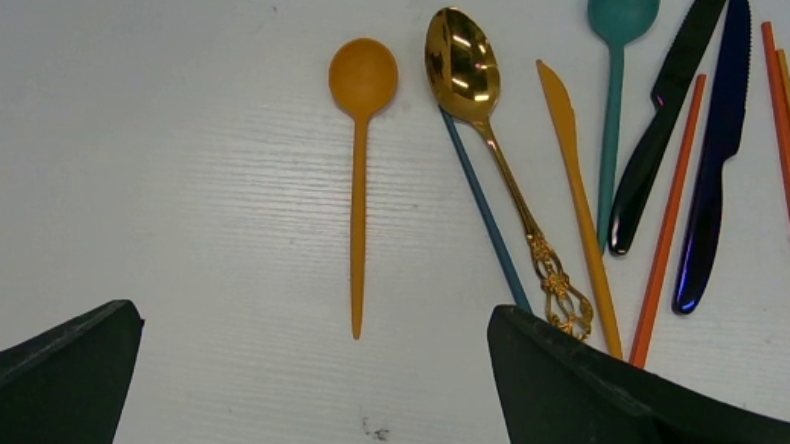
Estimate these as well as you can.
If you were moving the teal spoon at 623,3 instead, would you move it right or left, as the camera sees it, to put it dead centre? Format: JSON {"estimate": "left"}
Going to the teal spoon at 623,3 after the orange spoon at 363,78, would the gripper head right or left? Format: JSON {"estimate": "right"}
